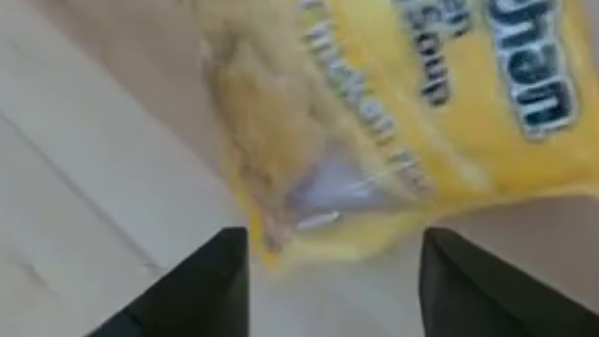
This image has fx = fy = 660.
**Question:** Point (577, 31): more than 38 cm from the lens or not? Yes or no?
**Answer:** no

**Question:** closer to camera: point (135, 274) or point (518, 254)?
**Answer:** point (518, 254)

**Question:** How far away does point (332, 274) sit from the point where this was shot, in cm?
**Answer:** about 23.1 cm

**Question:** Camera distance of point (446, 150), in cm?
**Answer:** about 17.4 cm

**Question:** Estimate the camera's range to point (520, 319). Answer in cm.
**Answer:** about 7.4 cm

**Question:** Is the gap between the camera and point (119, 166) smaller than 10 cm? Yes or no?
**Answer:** no

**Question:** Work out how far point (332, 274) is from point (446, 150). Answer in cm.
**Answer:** about 7.6 cm

